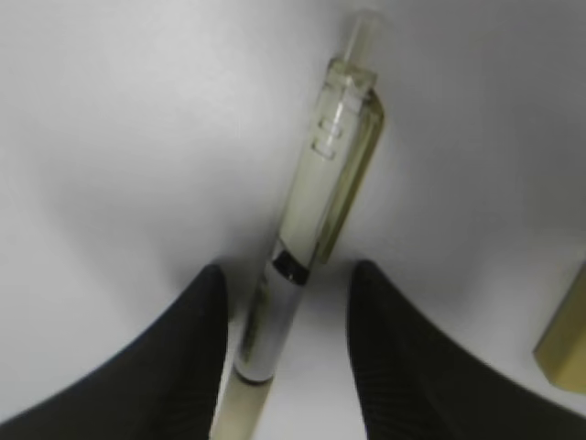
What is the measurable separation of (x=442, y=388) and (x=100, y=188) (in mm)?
84

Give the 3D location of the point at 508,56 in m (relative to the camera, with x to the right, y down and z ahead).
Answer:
(0.044, -0.030, 0.094)

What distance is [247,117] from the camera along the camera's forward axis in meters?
0.099

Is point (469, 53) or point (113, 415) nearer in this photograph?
point (113, 415)

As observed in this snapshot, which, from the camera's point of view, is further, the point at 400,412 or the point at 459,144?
the point at 459,144

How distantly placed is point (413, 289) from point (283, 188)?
43mm

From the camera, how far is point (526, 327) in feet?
0.390

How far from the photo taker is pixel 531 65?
0.309 feet

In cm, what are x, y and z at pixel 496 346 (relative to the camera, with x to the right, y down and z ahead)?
(5.4, 3.8, 12.1)

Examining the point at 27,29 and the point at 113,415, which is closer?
the point at 113,415

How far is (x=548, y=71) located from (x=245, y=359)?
3.86 inches

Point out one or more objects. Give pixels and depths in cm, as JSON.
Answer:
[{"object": "pen", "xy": [293, 276], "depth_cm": 10.7}]

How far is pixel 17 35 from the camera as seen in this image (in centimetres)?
9.4

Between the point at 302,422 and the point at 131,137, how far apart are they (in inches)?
3.66

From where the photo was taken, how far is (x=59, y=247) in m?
0.112

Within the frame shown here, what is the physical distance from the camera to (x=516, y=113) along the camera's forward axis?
0.098 metres

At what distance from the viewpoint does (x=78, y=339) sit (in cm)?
12.2

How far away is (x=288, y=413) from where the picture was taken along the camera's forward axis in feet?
0.430
